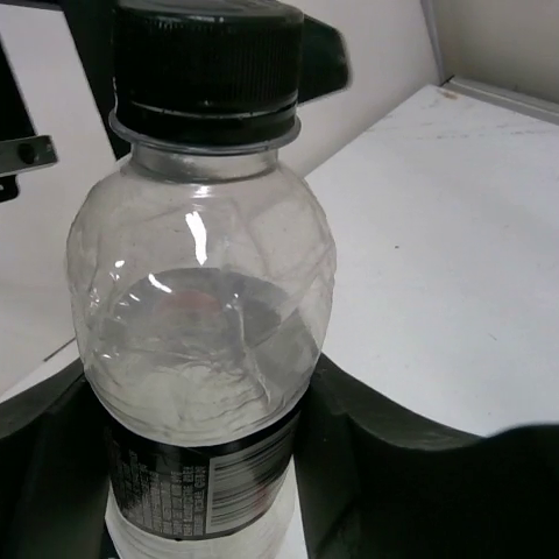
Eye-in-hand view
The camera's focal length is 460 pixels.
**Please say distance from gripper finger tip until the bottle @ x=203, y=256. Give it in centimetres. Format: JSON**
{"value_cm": 7.8}

